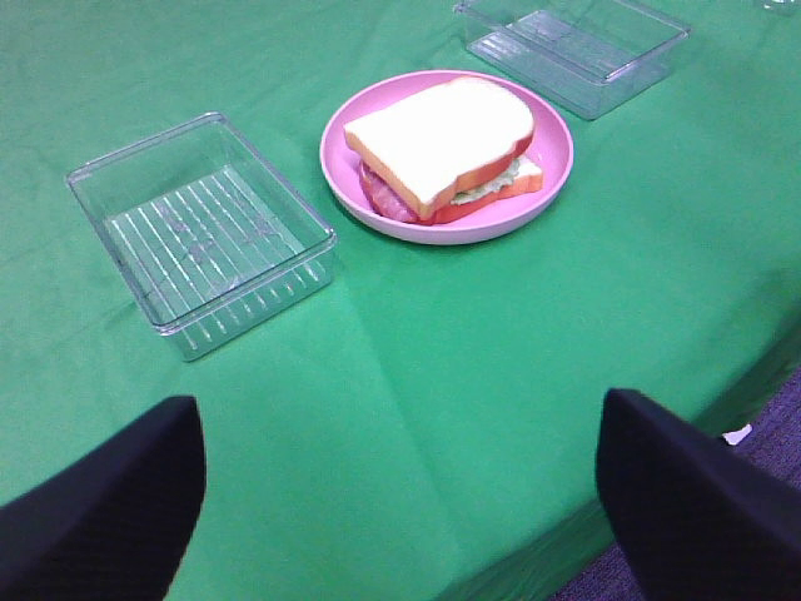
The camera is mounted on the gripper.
Right now, the bread at pixel <454, 134> is 15.7 inches from the gripper tips.
